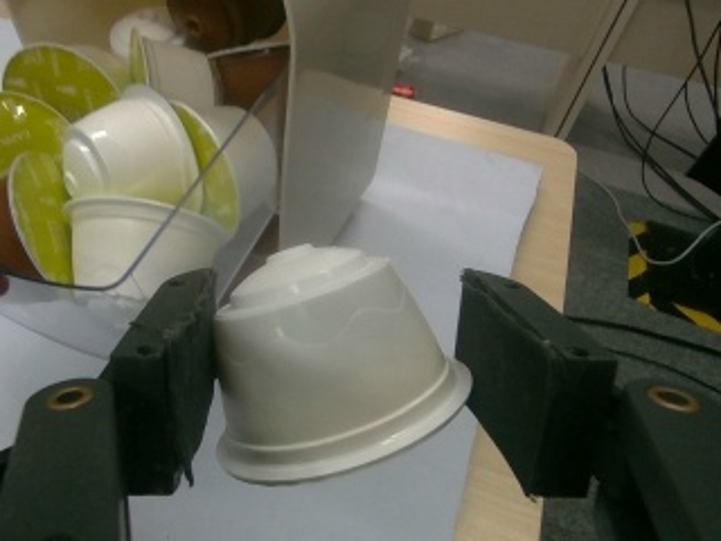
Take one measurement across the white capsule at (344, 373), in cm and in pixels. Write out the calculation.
Physical span ≈ 4.0 cm
Opposite edges: (344, 249), (344, 472)
Apparent span = 472 − 249 = 223 px
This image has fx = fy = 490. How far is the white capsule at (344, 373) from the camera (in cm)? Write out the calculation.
Distance from the camera = focal length × physical span / apparent span = 490 × 4.0 / 223 = 8.8 cm
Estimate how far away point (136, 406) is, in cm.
7.0
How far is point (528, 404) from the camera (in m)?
0.076
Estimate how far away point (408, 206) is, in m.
0.369
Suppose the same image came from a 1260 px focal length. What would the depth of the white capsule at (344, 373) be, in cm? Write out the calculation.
Distance from the camera = focal length × physical span / apparent span = 1260 × 4.0 / 223 = 22.6 cm
